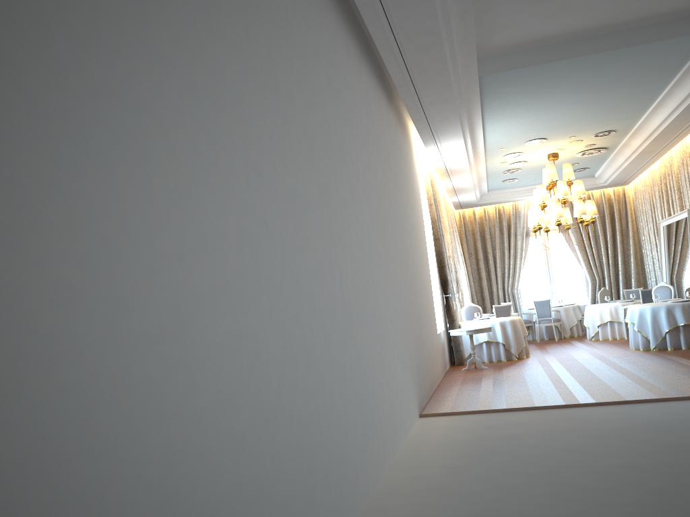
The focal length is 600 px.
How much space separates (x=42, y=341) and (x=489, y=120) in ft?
31.9

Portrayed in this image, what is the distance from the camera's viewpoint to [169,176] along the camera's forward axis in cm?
217

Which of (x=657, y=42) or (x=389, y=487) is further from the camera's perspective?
(x=657, y=42)

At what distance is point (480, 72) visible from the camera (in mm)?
8150

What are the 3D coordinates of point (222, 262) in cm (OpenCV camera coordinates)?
(-51, 2, 251)

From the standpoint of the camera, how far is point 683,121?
10725mm

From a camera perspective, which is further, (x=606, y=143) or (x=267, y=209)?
(x=606, y=143)

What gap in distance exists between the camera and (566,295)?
2396 centimetres

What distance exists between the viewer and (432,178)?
12399mm

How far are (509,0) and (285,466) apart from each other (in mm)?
5766

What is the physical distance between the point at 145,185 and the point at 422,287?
7.62m

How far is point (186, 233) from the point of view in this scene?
2243mm

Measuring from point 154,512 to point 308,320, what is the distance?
1797 millimetres

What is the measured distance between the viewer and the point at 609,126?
11.5 metres

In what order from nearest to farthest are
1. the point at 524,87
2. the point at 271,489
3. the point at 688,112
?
the point at 271,489, the point at 524,87, the point at 688,112

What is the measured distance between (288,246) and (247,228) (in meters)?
0.56

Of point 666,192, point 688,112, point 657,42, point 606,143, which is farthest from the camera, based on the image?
point 666,192

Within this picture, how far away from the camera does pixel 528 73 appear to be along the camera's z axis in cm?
822

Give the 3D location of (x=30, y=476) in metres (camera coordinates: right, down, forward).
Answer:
(-0.73, 0.50, 1.38)

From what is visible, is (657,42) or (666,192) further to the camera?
(666,192)

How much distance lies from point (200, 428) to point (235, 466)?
1.07ft

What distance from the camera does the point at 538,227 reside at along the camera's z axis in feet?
41.9

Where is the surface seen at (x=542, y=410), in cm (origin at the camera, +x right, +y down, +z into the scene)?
(228, 176, 691)
